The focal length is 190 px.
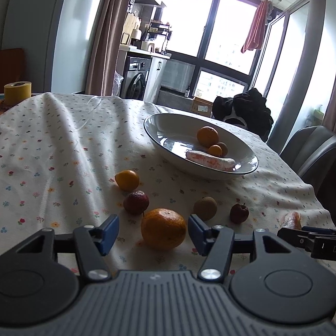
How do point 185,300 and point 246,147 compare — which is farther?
point 246,147

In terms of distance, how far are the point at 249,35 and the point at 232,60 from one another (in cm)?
71.5

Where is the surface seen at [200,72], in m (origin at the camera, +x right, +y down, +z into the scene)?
(0.525, -1.459, 2.671)

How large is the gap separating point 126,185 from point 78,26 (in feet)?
3.52

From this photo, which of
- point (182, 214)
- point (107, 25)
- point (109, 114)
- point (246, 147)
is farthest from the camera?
point (107, 25)

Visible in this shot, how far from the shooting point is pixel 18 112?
30.4 cm

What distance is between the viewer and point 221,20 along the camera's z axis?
83.83 inches

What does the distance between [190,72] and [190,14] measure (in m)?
0.98

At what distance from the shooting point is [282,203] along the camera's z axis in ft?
0.95

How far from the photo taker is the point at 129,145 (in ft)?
0.98

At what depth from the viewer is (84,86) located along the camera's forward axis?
1.10m

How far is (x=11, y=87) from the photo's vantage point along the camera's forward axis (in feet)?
1.10

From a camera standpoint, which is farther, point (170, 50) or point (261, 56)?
point (170, 50)

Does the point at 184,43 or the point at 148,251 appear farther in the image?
the point at 184,43

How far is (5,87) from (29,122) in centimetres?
19.3

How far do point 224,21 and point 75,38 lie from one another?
93.93 inches

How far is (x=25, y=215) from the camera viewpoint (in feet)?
0.48

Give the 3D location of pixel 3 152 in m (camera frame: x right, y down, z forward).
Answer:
(-0.239, -0.025, 0.202)

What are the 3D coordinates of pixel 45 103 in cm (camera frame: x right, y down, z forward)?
(-29.9, -16.3, 38.3)

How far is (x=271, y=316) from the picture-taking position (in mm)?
36

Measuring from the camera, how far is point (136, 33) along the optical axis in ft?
5.92

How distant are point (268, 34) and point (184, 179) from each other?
280.1 cm

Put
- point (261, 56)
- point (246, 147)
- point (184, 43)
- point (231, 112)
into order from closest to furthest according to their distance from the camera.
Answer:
point (246, 147)
point (231, 112)
point (261, 56)
point (184, 43)
